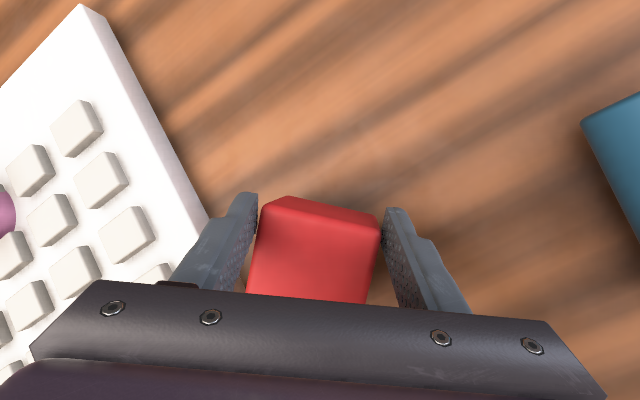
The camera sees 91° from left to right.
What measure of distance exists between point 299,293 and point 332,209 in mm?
49

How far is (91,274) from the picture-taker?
0.742 feet

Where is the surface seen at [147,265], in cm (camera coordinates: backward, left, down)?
(-22.2, 12.2, 4.6)

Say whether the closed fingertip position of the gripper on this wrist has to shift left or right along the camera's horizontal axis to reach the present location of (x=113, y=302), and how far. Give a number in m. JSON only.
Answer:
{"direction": "left", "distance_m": 0.045}

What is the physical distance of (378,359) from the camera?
0.205 feet

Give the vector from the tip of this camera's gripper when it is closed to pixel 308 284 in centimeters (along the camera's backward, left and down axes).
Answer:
(1.2, 0.6, 3.2)

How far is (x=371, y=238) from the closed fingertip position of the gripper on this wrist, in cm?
3.1

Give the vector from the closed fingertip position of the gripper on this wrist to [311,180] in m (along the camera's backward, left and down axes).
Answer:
(-0.045, 0.006, -0.022)

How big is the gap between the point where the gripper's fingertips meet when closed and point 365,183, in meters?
0.049

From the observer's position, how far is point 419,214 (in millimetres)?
190

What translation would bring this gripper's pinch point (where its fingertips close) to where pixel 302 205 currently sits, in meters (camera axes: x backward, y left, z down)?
(-0.004, 0.010, -0.006)

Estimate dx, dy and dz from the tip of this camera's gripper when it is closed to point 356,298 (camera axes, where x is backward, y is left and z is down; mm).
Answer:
(15, -17, 38)

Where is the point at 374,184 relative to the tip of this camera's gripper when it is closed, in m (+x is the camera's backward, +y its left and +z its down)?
(-0.033, -0.034, -0.018)

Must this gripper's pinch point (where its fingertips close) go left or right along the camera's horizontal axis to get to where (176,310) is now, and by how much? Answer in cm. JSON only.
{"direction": "left", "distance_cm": 3.2}

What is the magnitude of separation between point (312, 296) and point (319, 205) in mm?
52

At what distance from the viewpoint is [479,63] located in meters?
0.179

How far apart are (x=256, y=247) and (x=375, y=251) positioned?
5.7 centimetres

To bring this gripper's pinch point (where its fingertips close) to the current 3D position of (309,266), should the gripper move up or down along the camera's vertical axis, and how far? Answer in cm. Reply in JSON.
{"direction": "down", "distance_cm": 2.3}

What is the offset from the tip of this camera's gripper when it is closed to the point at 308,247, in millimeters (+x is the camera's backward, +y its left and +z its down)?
(14, 6, 14)

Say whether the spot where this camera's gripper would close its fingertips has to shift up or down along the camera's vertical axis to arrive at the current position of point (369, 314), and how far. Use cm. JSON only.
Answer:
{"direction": "down", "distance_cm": 1.8}
